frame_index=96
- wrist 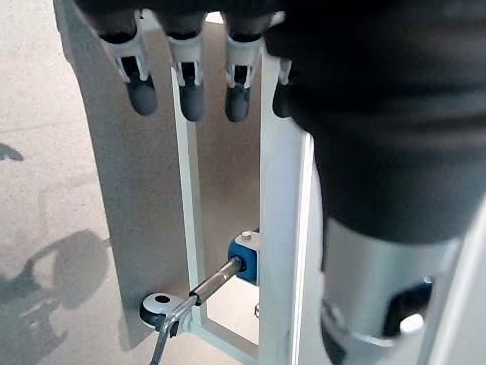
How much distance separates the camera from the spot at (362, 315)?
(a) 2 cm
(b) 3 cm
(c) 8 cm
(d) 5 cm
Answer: (c) 8 cm
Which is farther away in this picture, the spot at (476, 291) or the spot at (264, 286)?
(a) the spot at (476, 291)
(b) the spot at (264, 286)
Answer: (b) the spot at (264, 286)
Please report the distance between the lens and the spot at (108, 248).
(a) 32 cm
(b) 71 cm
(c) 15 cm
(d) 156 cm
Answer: (b) 71 cm
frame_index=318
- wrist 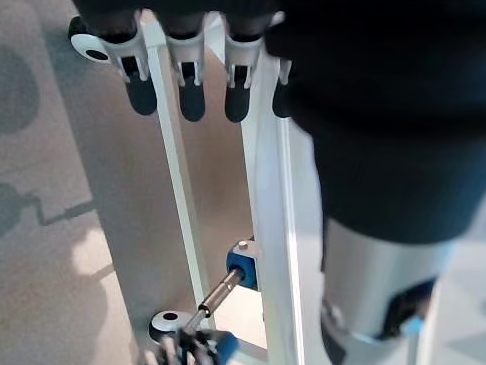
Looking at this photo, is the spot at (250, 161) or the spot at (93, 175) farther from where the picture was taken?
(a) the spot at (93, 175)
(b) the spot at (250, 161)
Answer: (a) the spot at (93, 175)
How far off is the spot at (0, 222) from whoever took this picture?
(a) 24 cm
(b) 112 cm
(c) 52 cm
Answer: (c) 52 cm
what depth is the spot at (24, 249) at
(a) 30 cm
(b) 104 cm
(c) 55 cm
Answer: (c) 55 cm
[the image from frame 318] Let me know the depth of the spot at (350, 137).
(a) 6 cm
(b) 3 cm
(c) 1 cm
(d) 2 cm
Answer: (a) 6 cm
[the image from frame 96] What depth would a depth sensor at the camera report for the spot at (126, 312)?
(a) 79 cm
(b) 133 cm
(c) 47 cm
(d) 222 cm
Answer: (a) 79 cm
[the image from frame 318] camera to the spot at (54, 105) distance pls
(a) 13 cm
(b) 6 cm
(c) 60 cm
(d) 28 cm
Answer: (c) 60 cm
